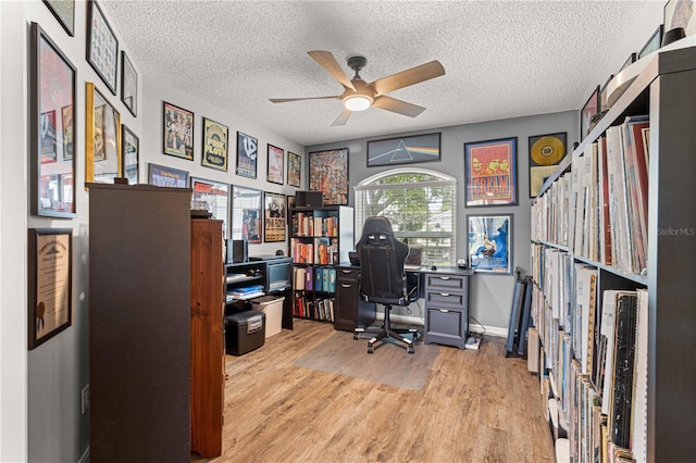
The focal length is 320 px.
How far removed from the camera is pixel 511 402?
227cm

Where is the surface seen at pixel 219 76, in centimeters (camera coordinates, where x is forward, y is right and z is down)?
(277, -110, -133)

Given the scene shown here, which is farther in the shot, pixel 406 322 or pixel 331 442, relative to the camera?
pixel 406 322

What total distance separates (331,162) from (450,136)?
1720 mm

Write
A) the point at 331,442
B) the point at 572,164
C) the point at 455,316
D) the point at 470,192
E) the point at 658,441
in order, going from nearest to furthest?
the point at 658,441, the point at 572,164, the point at 331,442, the point at 455,316, the point at 470,192

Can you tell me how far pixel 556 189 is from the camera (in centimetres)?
172

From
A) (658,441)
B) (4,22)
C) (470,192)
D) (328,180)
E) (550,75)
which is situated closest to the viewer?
(658,441)

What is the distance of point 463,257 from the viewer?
402cm

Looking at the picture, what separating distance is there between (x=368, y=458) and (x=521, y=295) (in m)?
2.14

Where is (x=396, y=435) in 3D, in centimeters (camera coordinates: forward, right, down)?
(193, 29, 121)

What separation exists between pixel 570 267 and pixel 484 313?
2.83 metres

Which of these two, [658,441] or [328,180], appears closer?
[658,441]

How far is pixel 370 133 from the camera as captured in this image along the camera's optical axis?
436 cm

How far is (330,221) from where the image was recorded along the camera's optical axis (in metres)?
4.36

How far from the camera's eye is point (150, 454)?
56.2 inches

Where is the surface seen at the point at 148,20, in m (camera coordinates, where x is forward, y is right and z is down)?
(2.02, -1.24, -1.32)

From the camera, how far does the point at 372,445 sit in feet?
6.03

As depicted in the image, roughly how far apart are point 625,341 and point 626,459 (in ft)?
0.83

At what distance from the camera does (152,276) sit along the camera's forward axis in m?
1.41

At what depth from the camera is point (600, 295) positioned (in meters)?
0.92

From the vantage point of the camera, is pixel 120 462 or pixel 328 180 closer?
pixel 120 462

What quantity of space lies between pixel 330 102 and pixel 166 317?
2590 millimetres

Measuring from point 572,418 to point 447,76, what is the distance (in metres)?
2.53
